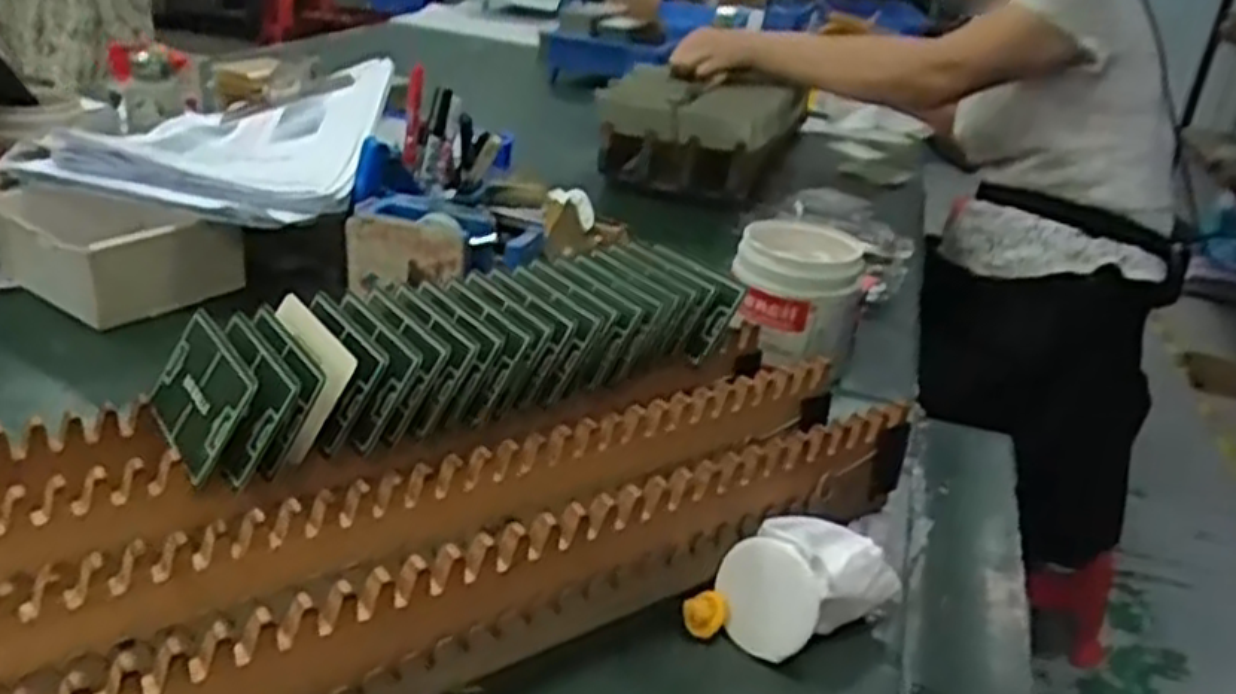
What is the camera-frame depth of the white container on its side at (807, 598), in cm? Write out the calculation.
Edges: (725, 631), (881, 547)
Physical span parallel to the image plane ≈ 8.2 cm
Apparent span = √((881 − 725)² + (631 − 547)²) = 177 px
Focal length ≈ 1000 px
Depth = focal length × physical span / apparent span = 1000 × 8.2 / 177 = 46.3 cm
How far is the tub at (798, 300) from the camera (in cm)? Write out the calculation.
Edges: (832, 228), (832, 381)
Physical span parallel to the image plane ≈ 11.4 cm
Apparent span = 381 − 228 = 153 px
Depth = focal length × physical span / apparent span = 1000 × 11.4 / 153 = 74.5 cm
